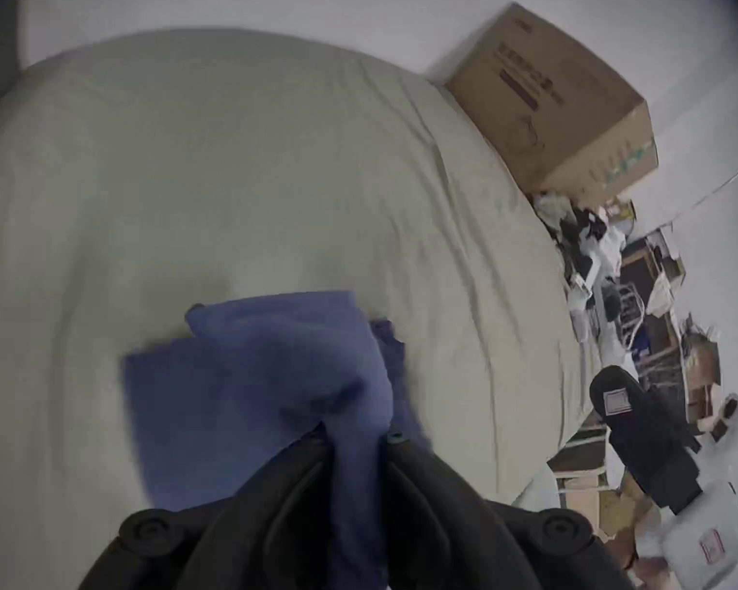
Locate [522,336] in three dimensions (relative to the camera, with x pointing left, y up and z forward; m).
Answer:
(-0.246, -0.064, 0.396)

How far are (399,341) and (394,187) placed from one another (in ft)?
0.772

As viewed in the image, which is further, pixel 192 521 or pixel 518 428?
pixel 518 428

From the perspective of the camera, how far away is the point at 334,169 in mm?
346

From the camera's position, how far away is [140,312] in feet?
0.575

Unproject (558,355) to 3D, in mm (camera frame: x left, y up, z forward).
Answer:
(-366, -111, 443)

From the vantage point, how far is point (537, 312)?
0.451 metres

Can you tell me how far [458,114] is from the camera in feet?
2.430

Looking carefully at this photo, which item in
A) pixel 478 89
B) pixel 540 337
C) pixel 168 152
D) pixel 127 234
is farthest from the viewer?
pixel 478 89

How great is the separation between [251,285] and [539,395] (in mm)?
434

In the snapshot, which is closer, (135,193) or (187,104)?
(135,193)

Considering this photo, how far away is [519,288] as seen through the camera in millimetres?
446

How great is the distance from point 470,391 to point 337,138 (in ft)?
1.316

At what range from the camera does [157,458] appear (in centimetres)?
13.4

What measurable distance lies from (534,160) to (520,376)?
0.639 meters

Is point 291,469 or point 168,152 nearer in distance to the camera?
point 291,469

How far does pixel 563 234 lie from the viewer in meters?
0.680

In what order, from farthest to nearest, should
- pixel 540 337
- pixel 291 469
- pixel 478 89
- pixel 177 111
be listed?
pixel 478 89 > pixel 540 337 > pixel 177 111 > pixel 291 469

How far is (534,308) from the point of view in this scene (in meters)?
0.450

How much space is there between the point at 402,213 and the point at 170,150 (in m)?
0.314

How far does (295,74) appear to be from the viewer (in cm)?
43.5

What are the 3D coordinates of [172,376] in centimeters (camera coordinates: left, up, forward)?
(14.6, -5.9, 16.5)

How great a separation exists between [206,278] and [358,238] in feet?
0.561
